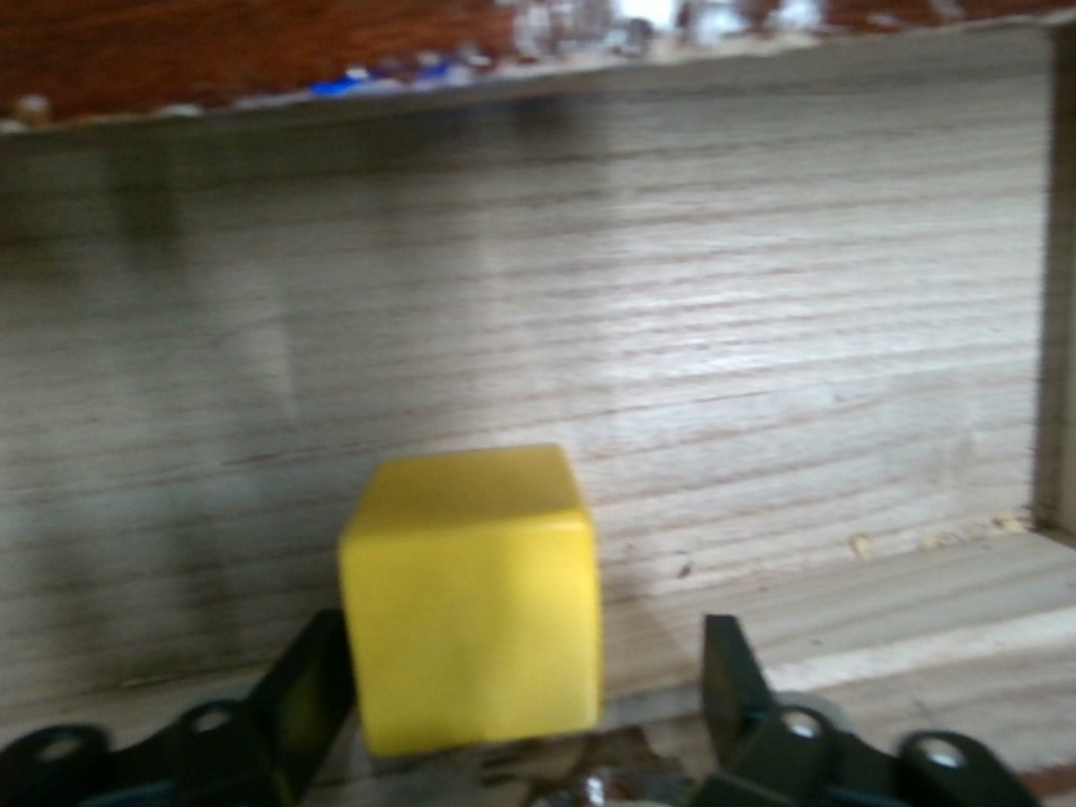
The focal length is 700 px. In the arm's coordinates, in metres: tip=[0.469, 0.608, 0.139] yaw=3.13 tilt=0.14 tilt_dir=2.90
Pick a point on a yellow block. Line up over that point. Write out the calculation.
Yellow block: at (473, 595)
Going straight down, the gripper lands at: (533, 640)
Gap right in the image ≈ -0.013 m
Gap up in the image ≈ 0.024 m
Image right, in the arm's axes = (cos(yaw), sin(yaw)) = (cos(3.13), sin(3.13)) = (-1.000, 0.012)
Image up, in the arm's axes = (-sin(yaw), cos(yaw)) = (-0.012, -1.000)
Move = gap right × image right + gap up × image up = -0.013 × (-1.000, 0.012) + 0.024 × (-0.012, -1.000) = (0.013, -0.024) m
New position = tip + move = (0.469, 0.608) + (0.013, -0.024) = (0.482, 0.584) m
Distance to move = √(0.013² + (-0.024)²) = 0.027 m
Lined up before moving (within 0.02 m)? 0.027 ≥ 0.02, so no
